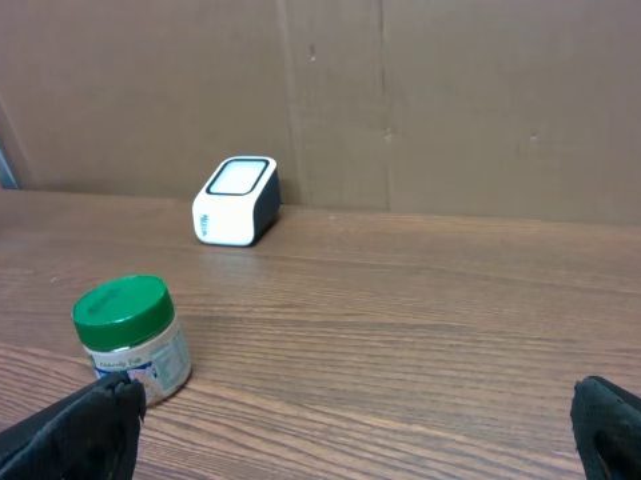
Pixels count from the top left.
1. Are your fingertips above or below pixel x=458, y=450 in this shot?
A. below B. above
B.
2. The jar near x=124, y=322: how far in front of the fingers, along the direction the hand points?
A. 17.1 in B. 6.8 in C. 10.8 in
B.
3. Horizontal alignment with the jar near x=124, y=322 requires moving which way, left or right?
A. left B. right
A.
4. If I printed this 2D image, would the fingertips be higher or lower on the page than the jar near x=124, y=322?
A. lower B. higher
A.
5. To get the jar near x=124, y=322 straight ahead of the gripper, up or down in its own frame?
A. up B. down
B.
